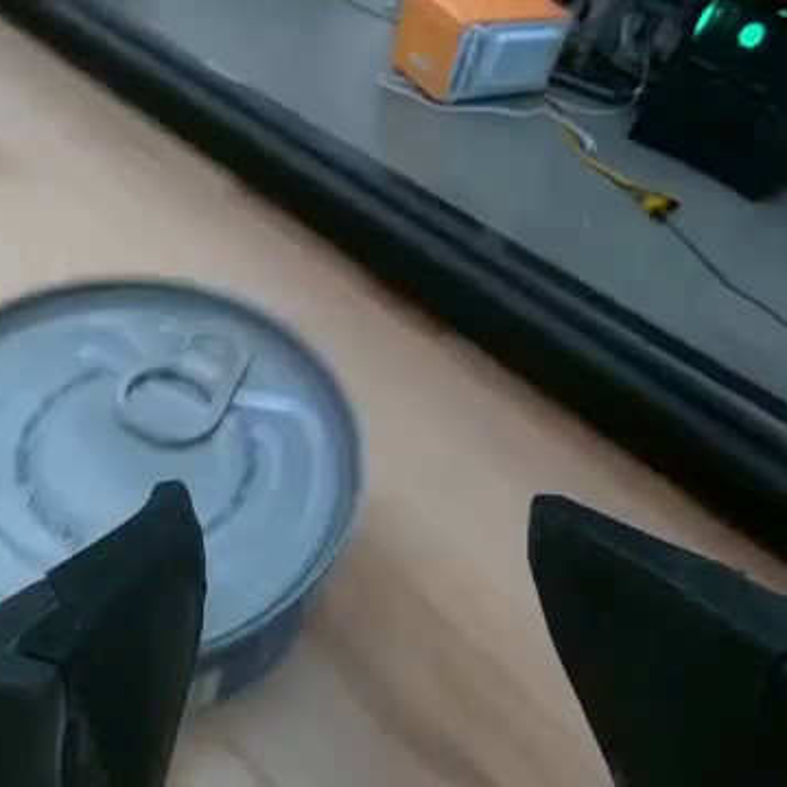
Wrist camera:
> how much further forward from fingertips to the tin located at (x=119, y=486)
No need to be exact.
1 cm
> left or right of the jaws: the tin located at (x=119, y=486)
left
